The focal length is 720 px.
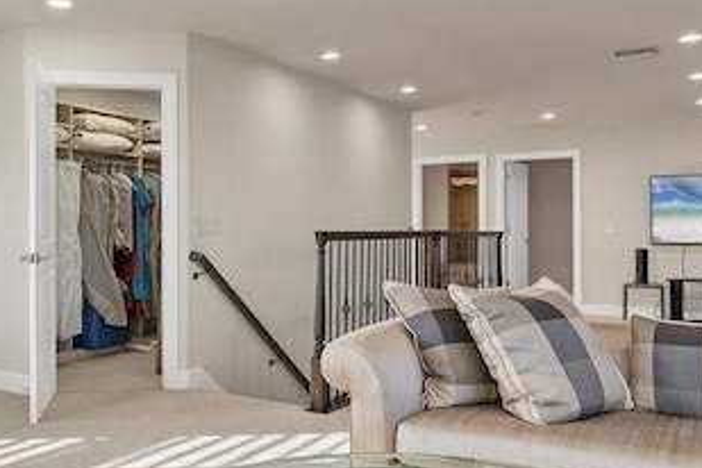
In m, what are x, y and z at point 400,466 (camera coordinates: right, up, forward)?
(0.12, -0.58, 1.82)

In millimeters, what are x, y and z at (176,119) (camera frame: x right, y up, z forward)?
(-1156, 754, 4624)

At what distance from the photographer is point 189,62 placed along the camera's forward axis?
4684mm

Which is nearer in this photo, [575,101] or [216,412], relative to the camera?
[216,412]

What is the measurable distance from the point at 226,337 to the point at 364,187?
2.52 meters

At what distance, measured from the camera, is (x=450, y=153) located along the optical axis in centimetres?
1014

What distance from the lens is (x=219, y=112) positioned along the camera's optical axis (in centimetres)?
494

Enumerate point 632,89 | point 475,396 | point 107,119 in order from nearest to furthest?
1. point 475,396
2. point 107,119
3. point 632,89

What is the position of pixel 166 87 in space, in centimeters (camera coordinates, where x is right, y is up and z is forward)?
(-121, 96, 462)

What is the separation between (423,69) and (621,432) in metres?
4.35

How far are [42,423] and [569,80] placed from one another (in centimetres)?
521

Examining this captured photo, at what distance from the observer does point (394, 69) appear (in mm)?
6016

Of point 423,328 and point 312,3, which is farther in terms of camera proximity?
point 312,3

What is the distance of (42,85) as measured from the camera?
387cm

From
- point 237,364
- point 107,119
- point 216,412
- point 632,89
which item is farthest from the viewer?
point 632,89

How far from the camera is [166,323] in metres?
4.56

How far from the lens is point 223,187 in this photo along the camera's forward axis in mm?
4966

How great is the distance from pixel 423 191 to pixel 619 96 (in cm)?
357

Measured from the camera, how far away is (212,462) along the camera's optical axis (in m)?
3.13

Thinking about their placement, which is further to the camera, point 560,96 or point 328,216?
point 560,96

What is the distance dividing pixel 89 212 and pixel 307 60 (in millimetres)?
2146

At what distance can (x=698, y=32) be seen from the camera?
5.41m

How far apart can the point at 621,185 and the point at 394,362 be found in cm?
771
